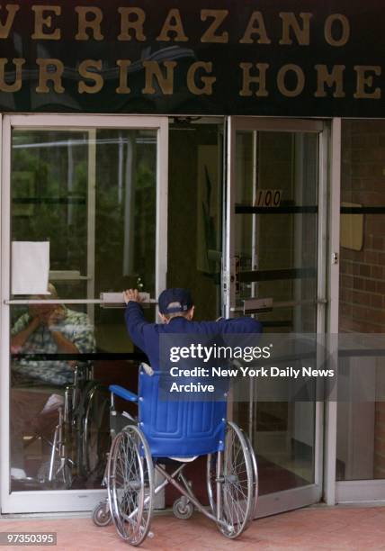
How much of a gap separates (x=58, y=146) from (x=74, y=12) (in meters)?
0.77

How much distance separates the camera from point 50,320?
1064 cm

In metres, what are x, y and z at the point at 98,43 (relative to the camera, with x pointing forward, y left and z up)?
(10.28, 0.52, 1.28)

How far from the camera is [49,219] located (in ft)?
34.5

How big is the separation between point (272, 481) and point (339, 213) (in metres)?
1.64

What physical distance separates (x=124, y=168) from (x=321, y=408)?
192 cm

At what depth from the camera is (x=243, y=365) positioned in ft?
34.5

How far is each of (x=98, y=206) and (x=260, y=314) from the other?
1.13 meters

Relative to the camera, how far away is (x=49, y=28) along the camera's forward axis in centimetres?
1019

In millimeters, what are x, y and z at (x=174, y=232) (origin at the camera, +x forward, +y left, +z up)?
(13539, 128, 311)

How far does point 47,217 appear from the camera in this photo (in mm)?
10511

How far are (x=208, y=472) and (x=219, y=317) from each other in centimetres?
106

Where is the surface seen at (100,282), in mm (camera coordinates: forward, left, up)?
(10639, 527, -39)

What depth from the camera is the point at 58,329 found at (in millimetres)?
10666

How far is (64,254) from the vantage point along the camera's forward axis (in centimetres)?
1058

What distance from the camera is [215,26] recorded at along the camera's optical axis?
10457 mm

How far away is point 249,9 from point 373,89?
3.03ft

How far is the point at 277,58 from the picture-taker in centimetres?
1061
